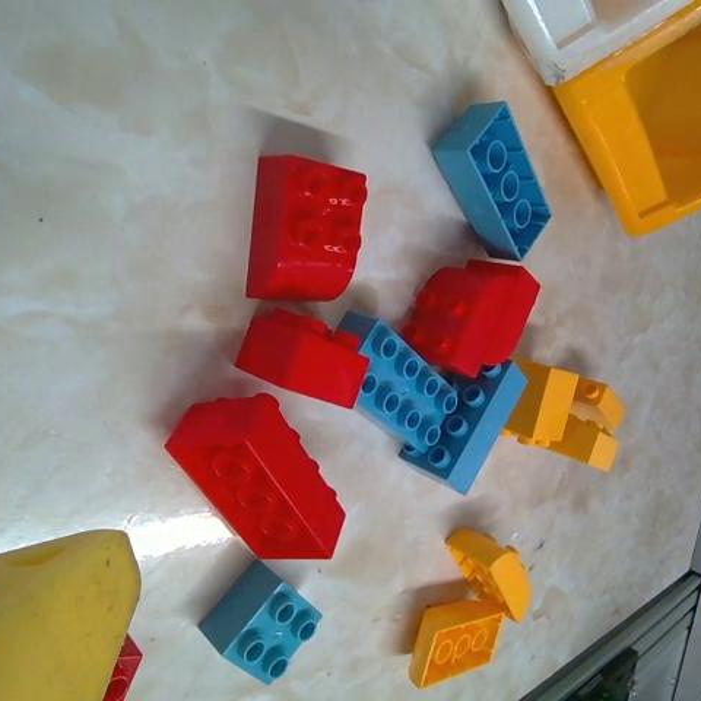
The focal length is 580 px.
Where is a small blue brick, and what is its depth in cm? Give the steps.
Pixel: (260, 621)
Endpoints: (226, 595), (293, 653)
Apparent size = √((293 - 226)² + (653 - 595)²) = 89 px
Physical size ≈ 3.5 cm
Distance = focal length · physical size / apparent size = 580 · 3.5 / 89 = 22.8 cm
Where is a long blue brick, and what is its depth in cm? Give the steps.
Pixel: (454, 460)
Endpoints: (432, 475), (499, 365)
Apparent size = √((499 - 432)² + (475 - 365)²) = 129 px
Physical size ≈ 5.8 cm
Distance = focal length · physical size / apparent size = 580 · 5.8 / 129 = 26.1 cm
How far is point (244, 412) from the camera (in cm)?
17.7
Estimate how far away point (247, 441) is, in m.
0.169
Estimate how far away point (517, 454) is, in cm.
34.8
